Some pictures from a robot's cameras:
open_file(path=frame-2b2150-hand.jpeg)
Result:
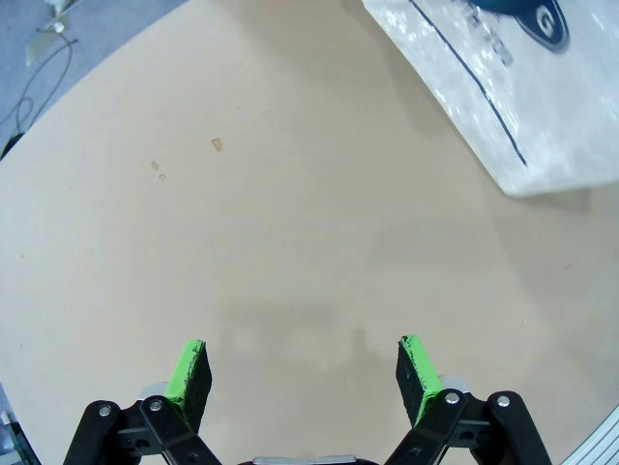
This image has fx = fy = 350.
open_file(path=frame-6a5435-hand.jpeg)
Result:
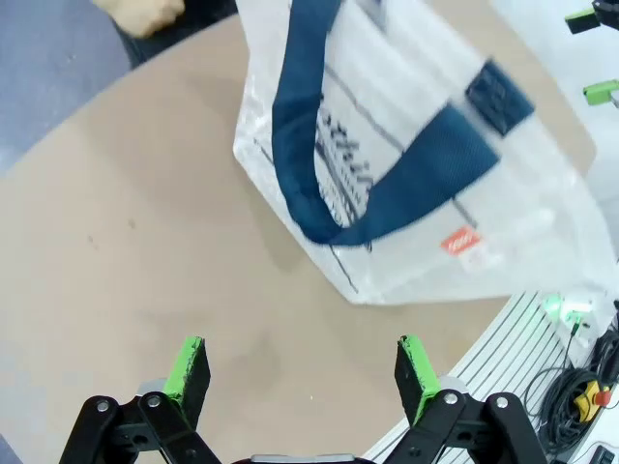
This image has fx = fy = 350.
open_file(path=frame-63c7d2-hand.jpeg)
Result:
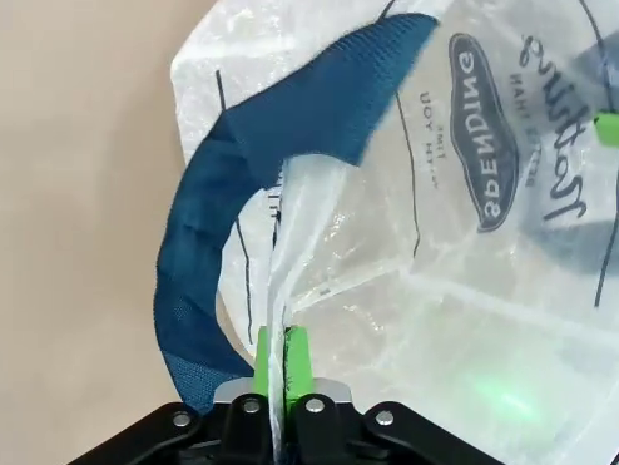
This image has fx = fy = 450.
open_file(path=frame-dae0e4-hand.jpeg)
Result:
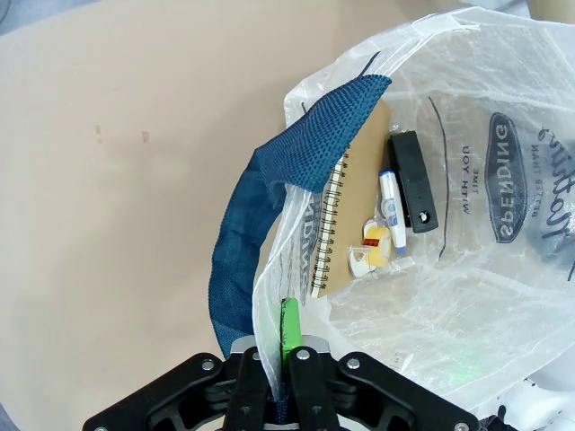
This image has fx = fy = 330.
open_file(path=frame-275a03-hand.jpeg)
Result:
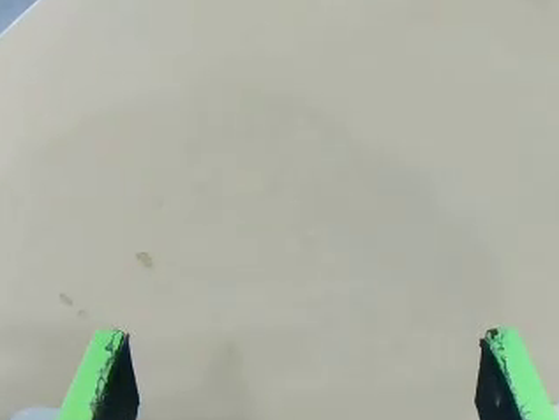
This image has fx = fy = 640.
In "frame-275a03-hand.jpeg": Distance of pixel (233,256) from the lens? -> 41.9 cm
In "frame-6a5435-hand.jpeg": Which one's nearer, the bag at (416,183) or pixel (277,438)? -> the bag at (416,183)
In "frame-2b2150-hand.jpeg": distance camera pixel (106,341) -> 25.8 cm
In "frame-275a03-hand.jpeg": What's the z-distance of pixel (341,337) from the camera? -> 42.1 cm
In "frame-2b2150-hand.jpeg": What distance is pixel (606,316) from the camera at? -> 21.8 cm
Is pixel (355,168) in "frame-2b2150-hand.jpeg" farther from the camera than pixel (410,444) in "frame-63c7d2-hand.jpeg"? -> yep
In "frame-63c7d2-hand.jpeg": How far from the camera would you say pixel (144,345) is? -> 35.3 cm
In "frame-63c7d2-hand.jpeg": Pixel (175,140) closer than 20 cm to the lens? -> nope
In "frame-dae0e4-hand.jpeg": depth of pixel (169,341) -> 36.6 cm
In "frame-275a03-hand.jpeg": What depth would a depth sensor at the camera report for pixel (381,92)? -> 44.3 cm
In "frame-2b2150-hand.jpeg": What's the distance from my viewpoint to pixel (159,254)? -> 26.4 cm
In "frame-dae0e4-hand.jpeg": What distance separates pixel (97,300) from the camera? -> 33.8 cm
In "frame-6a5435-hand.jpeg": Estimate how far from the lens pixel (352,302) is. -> 41.4 cm
